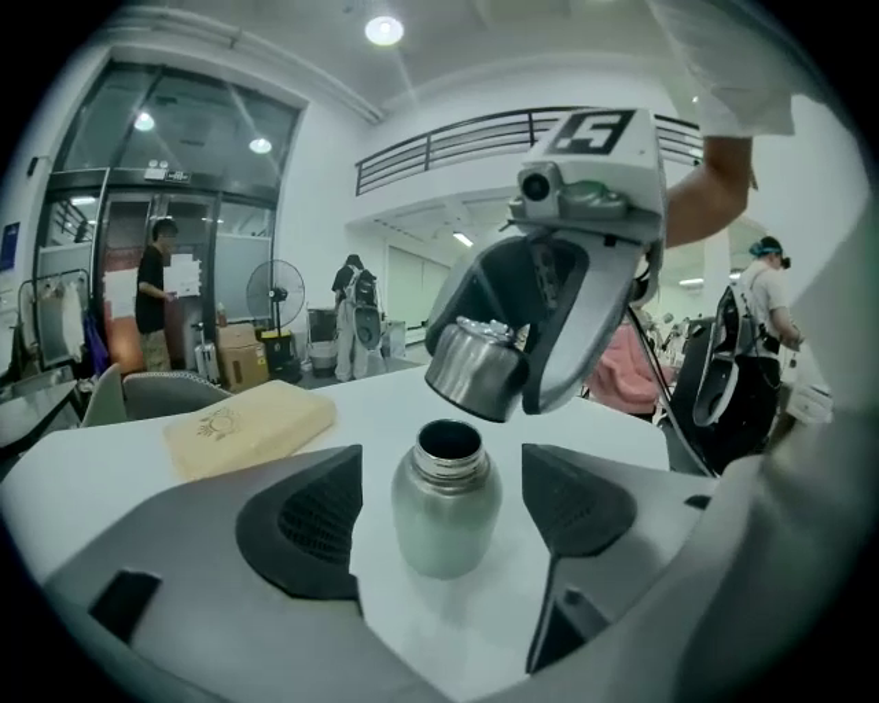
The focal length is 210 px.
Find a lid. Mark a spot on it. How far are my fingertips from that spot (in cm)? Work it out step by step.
Where the fingertips would meet: at (457, 443), depth ≈ 11.0 cm
Lid: at (480, 363), depth ≈ 9.2 cm
Ahead = object depth - fingertip depth = 9.2 - 11.0 = -1.8 cm
Right of the fingertips ≈ 0.9 cm
Down from the fingertips ≈ -4.7 cm
Distance = √(ahead² + right² + down²) = √((-1.8)² + 0.9² + (-4.7)²) = 5.1 cm
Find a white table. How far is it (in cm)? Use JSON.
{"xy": [345, 405], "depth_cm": 36.1}
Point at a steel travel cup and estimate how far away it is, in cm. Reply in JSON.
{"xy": [444, 500], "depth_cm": 8.8}
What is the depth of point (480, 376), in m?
0.091
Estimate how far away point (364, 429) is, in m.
0.298
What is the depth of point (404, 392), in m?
0.440
